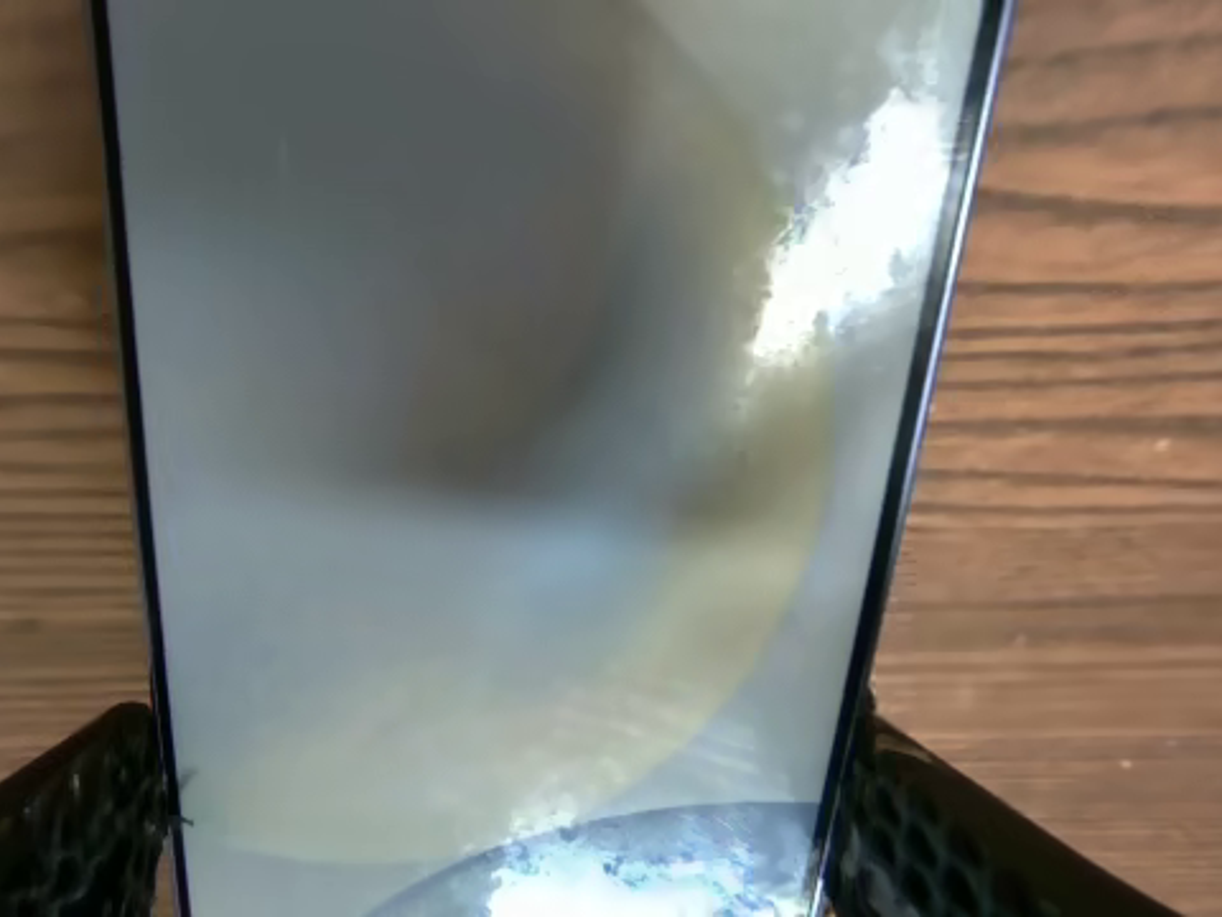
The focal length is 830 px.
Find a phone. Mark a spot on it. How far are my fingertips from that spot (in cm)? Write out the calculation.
Where the fingertips would meet: pixel (503, 753), depth ≈ 9.5 cm
Phone: pixel (540, 238), depth ≈ 7.1 cm
Forward = object depth - fingertip depth = 7.1 - 9.5 = -2.4 cm
Right of the fingertips ≈ 0.3 cm
Down from the fingertips ≈ -5.3 cm
Total distance = √(forward² + right² + down²) = √((-2.4)² + 0.3² + (-5.3)²) = 5.8 cm
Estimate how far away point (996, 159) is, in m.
0.10
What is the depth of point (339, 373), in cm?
7.6
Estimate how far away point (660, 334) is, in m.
0.07
